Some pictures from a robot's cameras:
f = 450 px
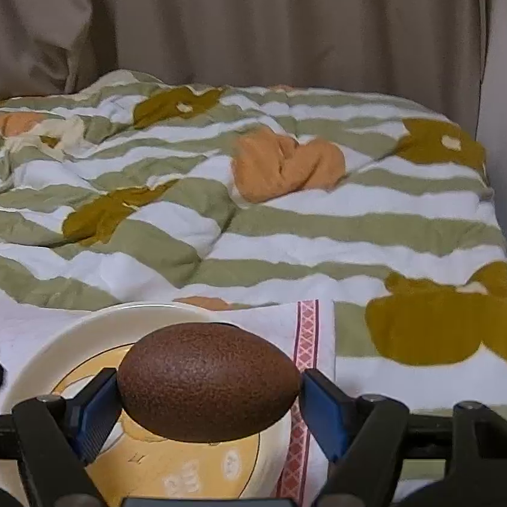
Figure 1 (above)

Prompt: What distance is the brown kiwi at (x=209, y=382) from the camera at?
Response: 125 millimetres

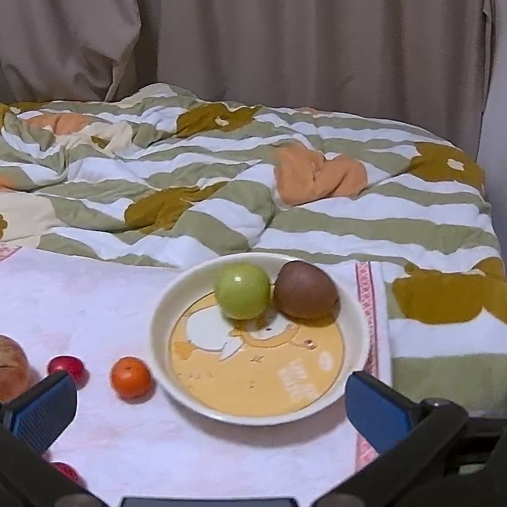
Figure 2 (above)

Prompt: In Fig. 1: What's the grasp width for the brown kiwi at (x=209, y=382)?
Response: 38 millimetres

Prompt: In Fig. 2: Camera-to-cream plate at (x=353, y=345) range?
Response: 384 millimetres

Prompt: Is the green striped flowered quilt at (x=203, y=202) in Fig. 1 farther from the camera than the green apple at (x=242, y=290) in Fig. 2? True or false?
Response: true

